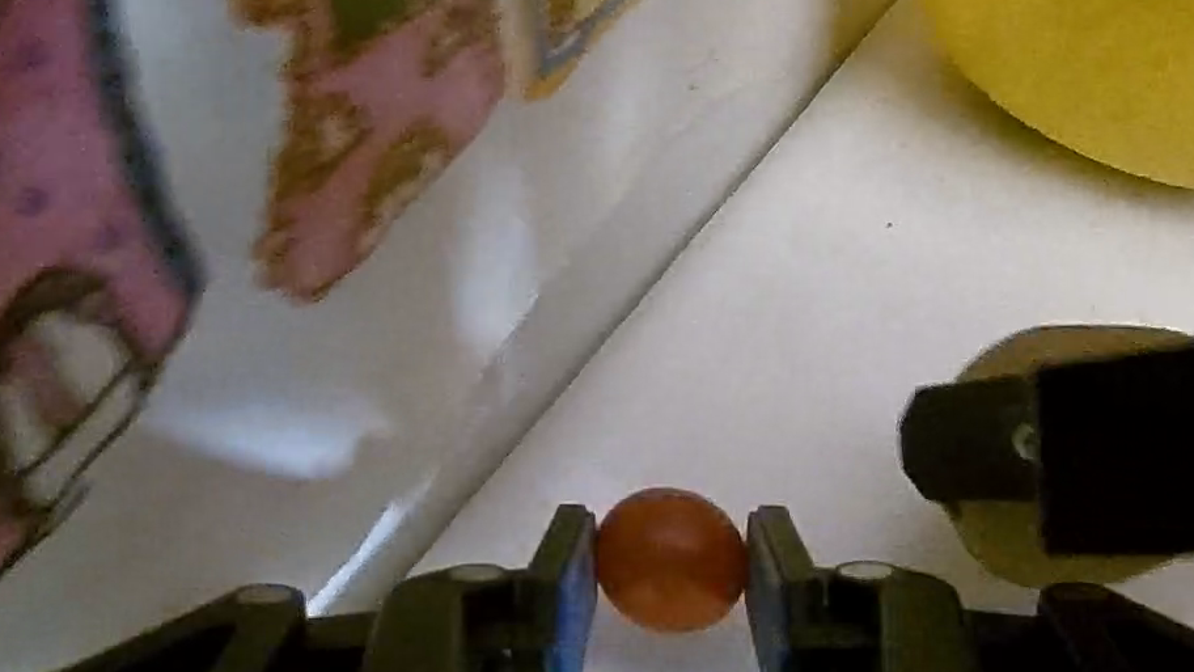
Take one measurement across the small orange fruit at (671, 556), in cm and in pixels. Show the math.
Physical span: about 2.3 cm
Edges: (671, 489), (671, 633)
Apparent span = 633 - 489 = 144 px
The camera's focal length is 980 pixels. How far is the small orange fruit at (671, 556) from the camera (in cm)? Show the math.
Depth = focal length * physical span / apparent span = 980 * 2.3 / 144 = 15.7 cm
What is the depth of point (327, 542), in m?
0.140
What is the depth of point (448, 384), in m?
0.162
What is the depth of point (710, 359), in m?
0.231
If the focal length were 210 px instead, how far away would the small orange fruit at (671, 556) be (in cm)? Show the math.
Depth = focal length * physical span / apparent span = 210 * 2.3 / 144 = 3.4 cm
